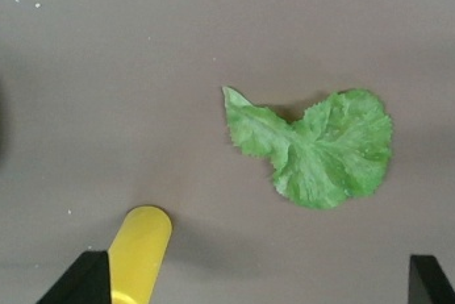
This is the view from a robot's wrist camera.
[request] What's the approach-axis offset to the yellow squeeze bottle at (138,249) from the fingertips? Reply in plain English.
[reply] The yellow squeeze bottle at (138,249) lies ahead of the gripper tips, along the gripper axis, by 25.9 cm.
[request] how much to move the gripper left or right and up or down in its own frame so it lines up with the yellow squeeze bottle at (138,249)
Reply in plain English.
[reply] To center the yellow squeeze bottle at (138,249) on the tool axis, the gripper moves 12.3 cm to the left and 11.4 cm down.
